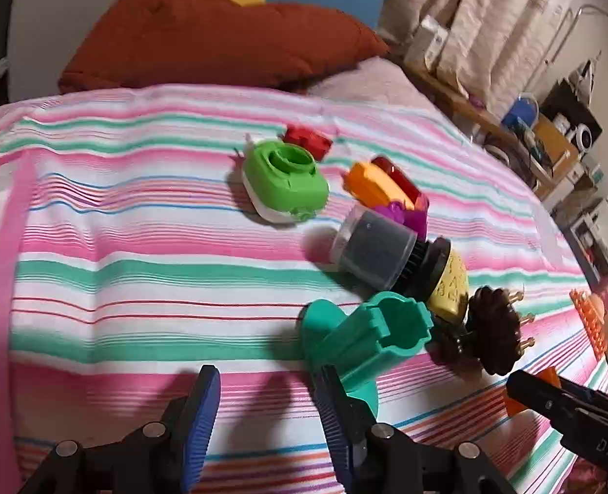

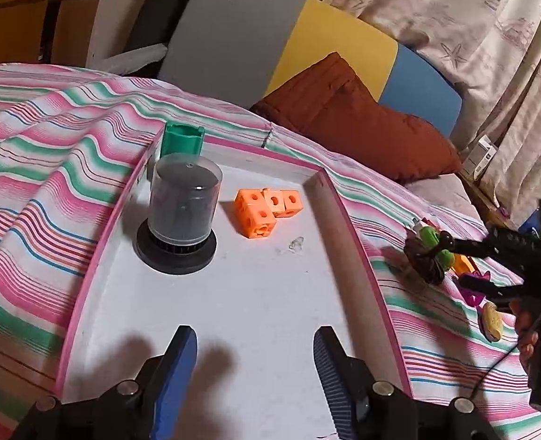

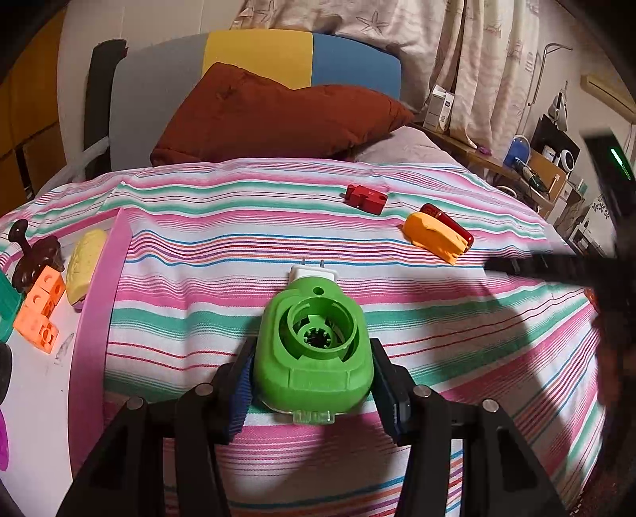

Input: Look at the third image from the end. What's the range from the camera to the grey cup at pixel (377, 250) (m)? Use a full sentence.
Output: Relative to the camera, the grey cup at pixel (377, 250) sits at a depth of 0.170 m.
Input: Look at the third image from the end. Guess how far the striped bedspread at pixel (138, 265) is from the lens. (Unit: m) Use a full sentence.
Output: As far as I can tell, the striped bedspread at pixel (138, 265) is 0.147 m from the camera.
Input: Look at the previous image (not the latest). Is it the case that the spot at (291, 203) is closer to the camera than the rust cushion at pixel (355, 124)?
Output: Yep.
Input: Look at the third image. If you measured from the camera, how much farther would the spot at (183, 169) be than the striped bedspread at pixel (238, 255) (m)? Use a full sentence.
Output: Measured from the camera, the spot at (183, 169) sits behind the striped bedspread at pixel (238, 255) by 0.102 m.
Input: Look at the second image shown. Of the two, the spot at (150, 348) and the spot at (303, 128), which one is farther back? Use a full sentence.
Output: Depth comparison of the spot at (150, 348) and the spot at (303, 128): the farther is the spot at (303, 128).
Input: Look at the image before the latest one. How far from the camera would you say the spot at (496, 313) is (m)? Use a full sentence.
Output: The image puts the spot at (496, 313) at a depth of 0.307 m.
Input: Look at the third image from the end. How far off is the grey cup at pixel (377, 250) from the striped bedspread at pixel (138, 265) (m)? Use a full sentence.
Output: As the crow flies, the striped bedspread at pixel (138, 265) to the grey cup at pixel (377, 250) is 0.135 m.
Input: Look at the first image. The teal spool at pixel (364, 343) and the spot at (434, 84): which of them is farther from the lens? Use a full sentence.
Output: Between the spot at (434, 84) and the teal spool at pixel (364, 343), the one that lies farther from the camera is the spot at (434, 84).
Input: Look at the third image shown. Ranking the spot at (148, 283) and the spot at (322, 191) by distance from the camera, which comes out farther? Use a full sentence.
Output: Comparing the spot at (148, 283) with the spot at (322, 191), the object at greater depth is the spot at (322, 191).
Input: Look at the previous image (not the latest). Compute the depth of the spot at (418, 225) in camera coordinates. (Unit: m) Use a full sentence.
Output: The distance between the lens and the spot at (418, 225) is 0.378 m.
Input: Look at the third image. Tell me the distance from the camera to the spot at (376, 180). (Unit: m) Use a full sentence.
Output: The spot at (376, 180) has a depth from the camera of 0.318 m.
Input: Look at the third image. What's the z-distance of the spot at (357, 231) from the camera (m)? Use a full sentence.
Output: The spot at (357, 231) is at a depth of 0.221 m.
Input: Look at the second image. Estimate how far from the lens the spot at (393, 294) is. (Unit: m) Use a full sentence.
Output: Measured from the camera, the spot at (393, 294) is 0.263 m away.
